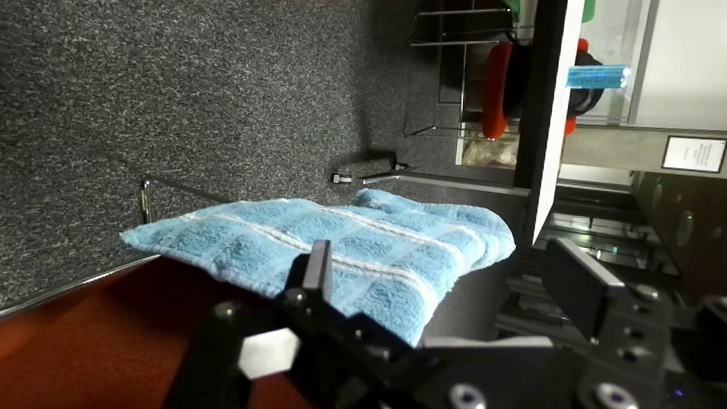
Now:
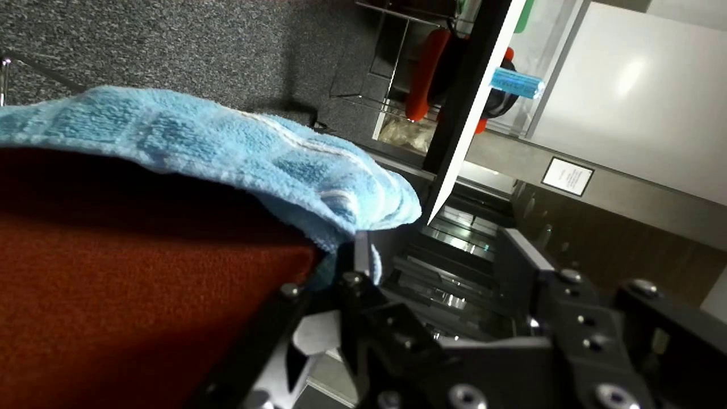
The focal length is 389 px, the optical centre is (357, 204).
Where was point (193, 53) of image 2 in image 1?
[279, 134]
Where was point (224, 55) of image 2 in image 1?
[304, 128]
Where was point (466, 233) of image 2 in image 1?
[585, 238]
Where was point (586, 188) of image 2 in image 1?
[723, 162]
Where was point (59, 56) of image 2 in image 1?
[181, 168]
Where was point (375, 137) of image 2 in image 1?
[458, 163]
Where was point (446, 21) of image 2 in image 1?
[505, 33]
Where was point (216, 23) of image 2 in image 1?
[292, 104]
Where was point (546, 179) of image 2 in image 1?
[667, 163]
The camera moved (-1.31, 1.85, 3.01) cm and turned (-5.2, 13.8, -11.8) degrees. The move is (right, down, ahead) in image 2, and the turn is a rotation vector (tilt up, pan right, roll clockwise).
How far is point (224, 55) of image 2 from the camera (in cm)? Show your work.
Same point in image 1: (304, 128)
Lens distortion: small
Without the rotation = (304, 128) rotated by (5.2, -13.8, 11.8) degrees = (224, 65)
Disparity in y = 65 - 55 = 10 px
Pixels from centre = 65 - 204 = -139 px
Depth = (focal length × move down - pixels from centre × move ahead) / disparity = (389 × 1.85 - (-139) × 3.01) / 10 = (719.65 - (-418.39)) / 10 = 1138.04 / 10 = 113.8 cm
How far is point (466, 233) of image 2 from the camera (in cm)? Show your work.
Same point in image 1: (585, 238)
Lens distortion: small
Without the rotation = (585, 238) rotated by (5.2, -13.8, 11.8) degrees = (465, 233)
Disparity in x = 465 - 466 = -1 px, too small to triangulate
Depth ≈ 714.6 cm
